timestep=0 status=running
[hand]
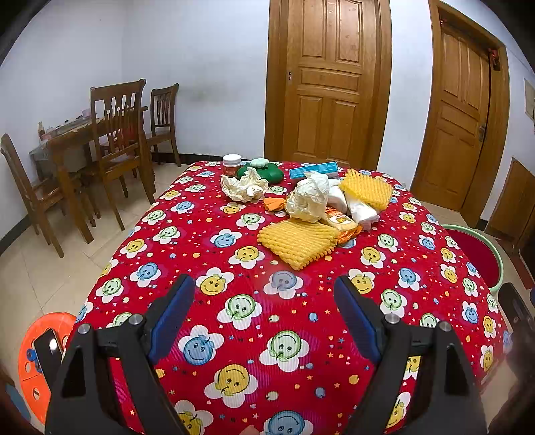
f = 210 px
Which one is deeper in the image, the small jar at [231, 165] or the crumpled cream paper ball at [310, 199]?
small jar

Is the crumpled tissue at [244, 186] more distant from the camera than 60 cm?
No.

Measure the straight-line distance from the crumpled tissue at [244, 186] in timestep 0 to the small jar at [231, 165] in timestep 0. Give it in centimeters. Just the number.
12.0

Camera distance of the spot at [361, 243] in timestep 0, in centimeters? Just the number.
25.7

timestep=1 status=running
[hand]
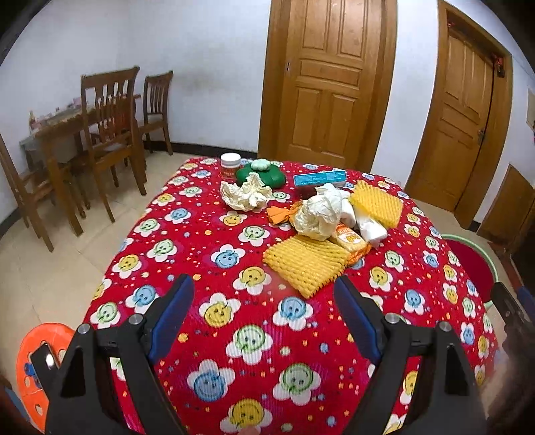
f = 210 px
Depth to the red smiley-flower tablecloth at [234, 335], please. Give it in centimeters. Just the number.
16.5

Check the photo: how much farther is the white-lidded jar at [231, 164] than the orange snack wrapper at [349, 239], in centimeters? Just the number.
14.1

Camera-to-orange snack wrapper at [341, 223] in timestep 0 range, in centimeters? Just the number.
25.9

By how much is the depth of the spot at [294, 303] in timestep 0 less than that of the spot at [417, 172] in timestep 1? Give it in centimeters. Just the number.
115.9

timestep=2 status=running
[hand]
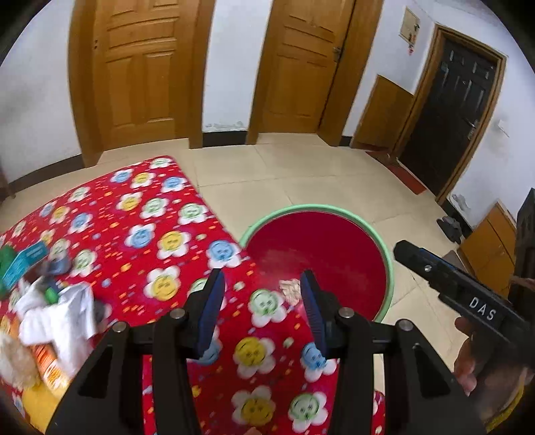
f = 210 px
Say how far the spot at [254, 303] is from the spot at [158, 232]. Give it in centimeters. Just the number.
13.9

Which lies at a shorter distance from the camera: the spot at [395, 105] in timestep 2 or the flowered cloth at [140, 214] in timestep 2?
flowered cloth at [140, 214] in timestep 2

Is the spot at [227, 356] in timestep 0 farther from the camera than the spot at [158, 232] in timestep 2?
No.

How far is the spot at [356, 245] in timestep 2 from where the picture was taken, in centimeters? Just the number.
34.5

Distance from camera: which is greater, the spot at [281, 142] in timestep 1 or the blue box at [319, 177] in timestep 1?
spot at [281, 142] in timestep 1

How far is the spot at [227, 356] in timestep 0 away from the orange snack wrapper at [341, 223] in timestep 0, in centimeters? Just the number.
20.8

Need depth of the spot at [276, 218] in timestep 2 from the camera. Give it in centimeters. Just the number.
34.4

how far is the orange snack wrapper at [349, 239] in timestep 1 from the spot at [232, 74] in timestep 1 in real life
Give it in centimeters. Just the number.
172.3

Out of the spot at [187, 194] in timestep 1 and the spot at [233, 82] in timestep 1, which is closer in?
spot at [187, 194] in timestep 1

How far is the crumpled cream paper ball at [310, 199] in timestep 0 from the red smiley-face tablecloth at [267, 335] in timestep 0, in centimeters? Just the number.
16.0

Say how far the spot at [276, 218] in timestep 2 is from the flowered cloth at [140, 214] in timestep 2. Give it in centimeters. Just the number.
21.2

